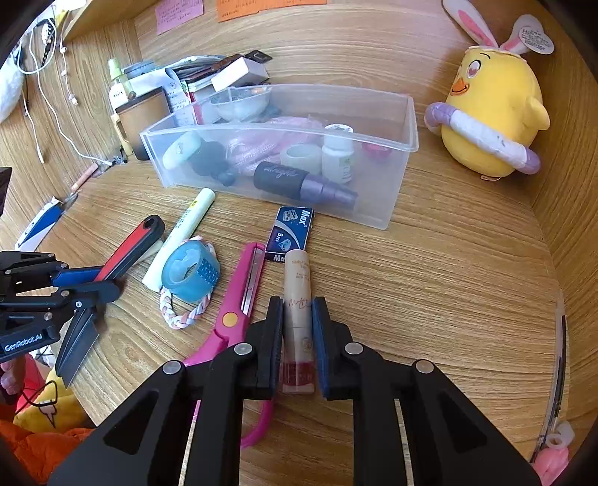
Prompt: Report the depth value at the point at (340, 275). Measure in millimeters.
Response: About 148 millimeters.

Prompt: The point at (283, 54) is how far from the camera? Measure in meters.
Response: The camera is 0.297 meters from the point at (283, 54).

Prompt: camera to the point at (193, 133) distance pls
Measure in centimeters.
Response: Close to 16.6 centimeters.

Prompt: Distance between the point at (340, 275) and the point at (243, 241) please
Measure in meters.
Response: They're about 0.078 meters apart.

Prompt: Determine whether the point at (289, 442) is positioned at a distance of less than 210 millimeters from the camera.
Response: yep

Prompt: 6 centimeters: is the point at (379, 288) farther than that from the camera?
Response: yep

